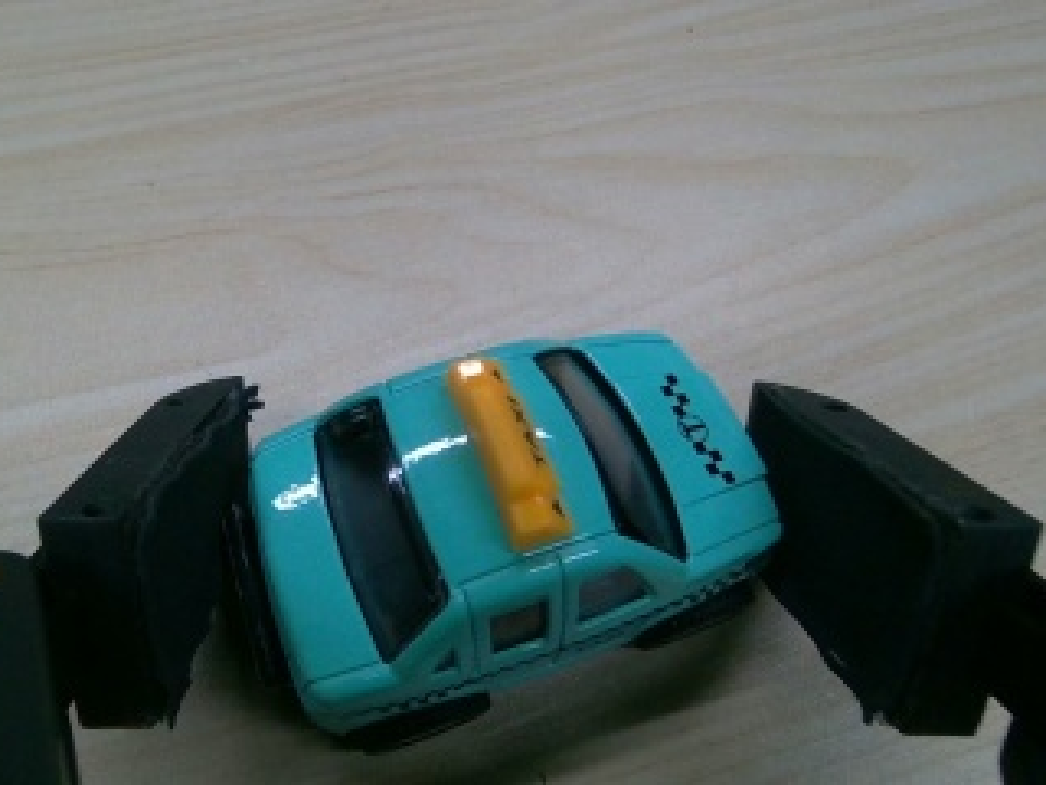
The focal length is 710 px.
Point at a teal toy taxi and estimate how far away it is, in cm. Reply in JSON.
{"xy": [511, 528], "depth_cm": 6.2}
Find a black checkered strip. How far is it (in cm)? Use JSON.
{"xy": [694, 430], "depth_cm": 7.9}
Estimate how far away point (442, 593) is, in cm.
6.3
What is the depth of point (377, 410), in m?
0.073
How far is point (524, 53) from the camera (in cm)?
15.9
